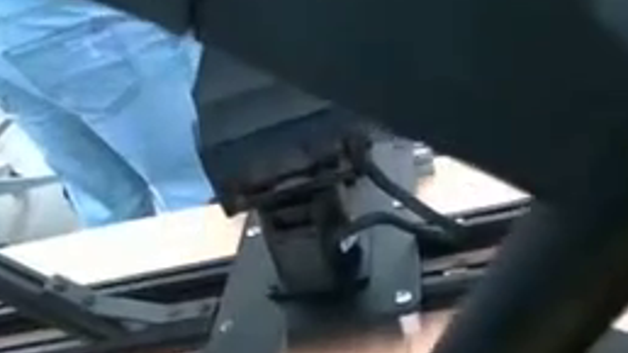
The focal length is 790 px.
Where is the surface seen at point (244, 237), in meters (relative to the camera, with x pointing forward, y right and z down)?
(0.549, -0.049, 0.043)

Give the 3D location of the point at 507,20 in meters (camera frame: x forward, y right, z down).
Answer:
(0.045, 0.011, -0.009)

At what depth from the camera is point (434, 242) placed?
1.641 ft

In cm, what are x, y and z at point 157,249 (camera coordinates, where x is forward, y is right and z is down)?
(62.4, -12.5, 5.8)

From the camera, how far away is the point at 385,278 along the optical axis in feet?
1.54

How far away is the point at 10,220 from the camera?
2.59m

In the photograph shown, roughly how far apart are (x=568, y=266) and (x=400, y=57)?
0.063ft

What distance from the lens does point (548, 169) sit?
4.8 cm

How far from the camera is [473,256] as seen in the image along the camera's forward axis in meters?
0.48

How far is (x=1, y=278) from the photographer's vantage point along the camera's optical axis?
485 millimetres

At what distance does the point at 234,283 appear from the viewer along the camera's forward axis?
506 mm

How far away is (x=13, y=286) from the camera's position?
0.49 metres

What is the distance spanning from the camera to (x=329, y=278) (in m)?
0.46
